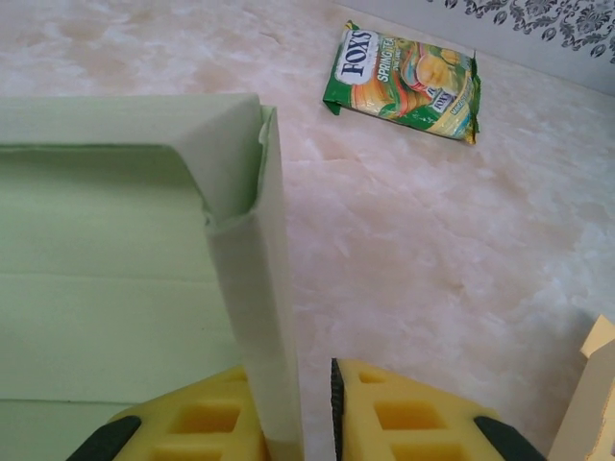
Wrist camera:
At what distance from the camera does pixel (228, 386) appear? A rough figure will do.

0.07m

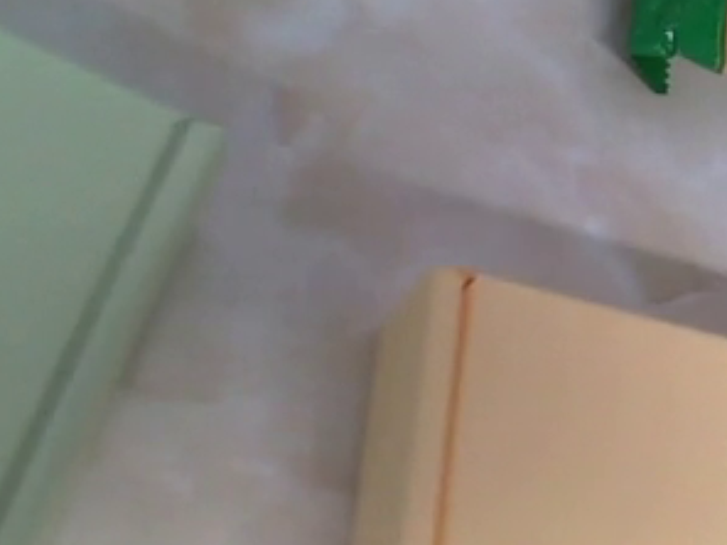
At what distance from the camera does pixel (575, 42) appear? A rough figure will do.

0.25m

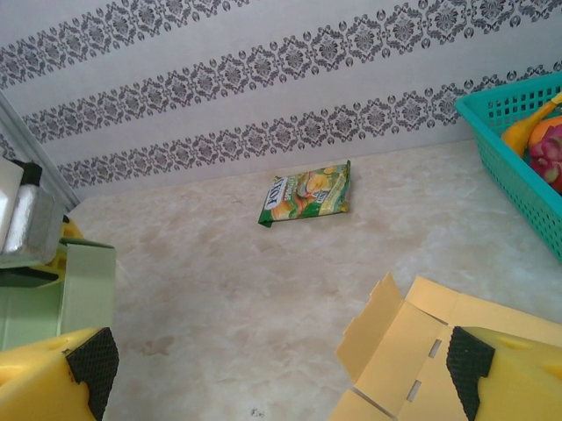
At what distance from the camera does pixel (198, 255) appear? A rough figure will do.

0.55m

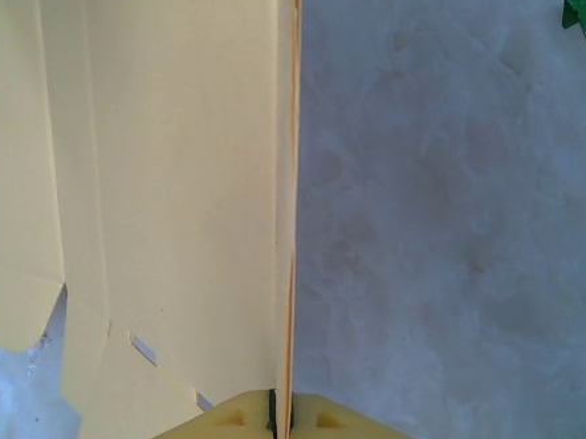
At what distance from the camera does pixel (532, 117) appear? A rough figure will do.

0.36m

